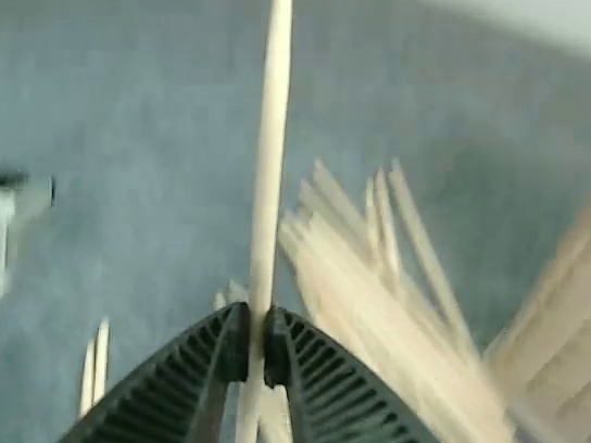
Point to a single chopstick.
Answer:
(269, 126)

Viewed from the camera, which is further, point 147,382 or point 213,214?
point 213,214

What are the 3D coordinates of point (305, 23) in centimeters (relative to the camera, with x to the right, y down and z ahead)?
(1.0, -18.7, 46.5)

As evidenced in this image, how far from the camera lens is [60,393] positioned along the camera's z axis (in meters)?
0.272

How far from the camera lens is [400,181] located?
13.68 inches

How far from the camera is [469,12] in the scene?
0.463 m

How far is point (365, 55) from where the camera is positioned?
0.432 m

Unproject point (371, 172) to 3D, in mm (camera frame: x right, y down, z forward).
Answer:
(54, -36, 353)

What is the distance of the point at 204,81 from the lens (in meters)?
0.423

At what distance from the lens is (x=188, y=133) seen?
38.7 centimetres

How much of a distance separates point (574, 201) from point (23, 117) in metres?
0.426

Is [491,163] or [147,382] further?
[491,163]

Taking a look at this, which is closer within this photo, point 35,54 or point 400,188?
point 400,188

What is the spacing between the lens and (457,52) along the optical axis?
429mm

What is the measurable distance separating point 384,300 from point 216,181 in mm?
149

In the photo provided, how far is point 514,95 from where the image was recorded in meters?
0.394

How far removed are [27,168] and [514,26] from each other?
1.413 feet

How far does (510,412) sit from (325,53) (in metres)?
0.318
